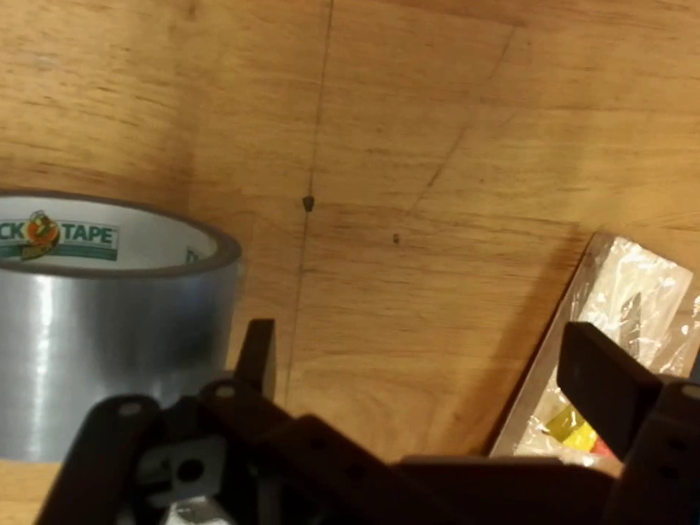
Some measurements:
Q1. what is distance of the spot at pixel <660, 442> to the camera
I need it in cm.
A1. 9.5 centimetres

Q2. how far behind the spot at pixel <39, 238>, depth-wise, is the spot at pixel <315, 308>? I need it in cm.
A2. 5.9 centimetres

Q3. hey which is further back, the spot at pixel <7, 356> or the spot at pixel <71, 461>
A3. The spot at pixel <7, 356>

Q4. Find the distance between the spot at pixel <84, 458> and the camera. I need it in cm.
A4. 9.0 centimetres

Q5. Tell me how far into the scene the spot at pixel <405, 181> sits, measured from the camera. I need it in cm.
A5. 22.6 centimetres

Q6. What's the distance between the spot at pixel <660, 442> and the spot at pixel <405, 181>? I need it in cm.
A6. 14.9 centimetres

